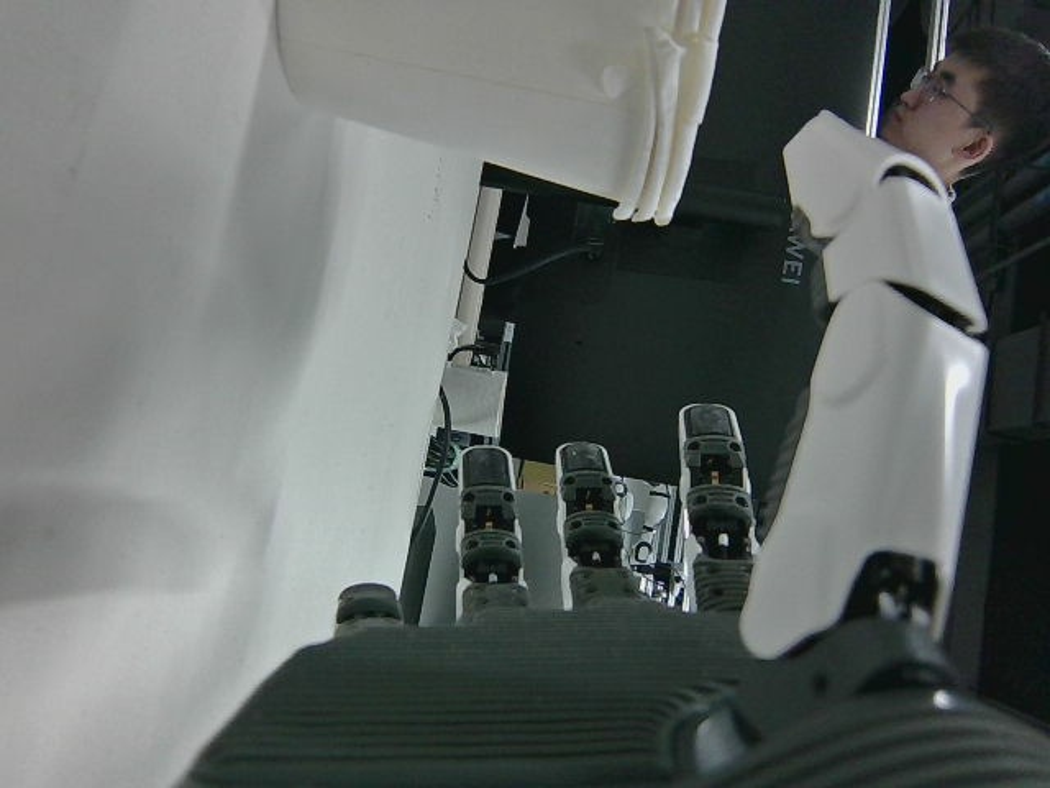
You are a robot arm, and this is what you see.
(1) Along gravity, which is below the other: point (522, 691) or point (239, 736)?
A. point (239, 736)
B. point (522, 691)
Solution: A. point (239, 736)
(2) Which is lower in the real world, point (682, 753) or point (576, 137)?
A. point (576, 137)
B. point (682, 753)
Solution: A. point (576, 137)
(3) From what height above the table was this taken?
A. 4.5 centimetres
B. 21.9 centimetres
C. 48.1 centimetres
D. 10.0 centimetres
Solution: D. 10.0 centimetres
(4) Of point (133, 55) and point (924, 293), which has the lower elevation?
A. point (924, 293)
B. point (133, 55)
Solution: B. point (133, 55)
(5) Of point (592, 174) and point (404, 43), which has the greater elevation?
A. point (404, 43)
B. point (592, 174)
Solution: B. point (592, 174)
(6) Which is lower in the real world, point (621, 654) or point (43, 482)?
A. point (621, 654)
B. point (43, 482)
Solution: B. point (43, 482)
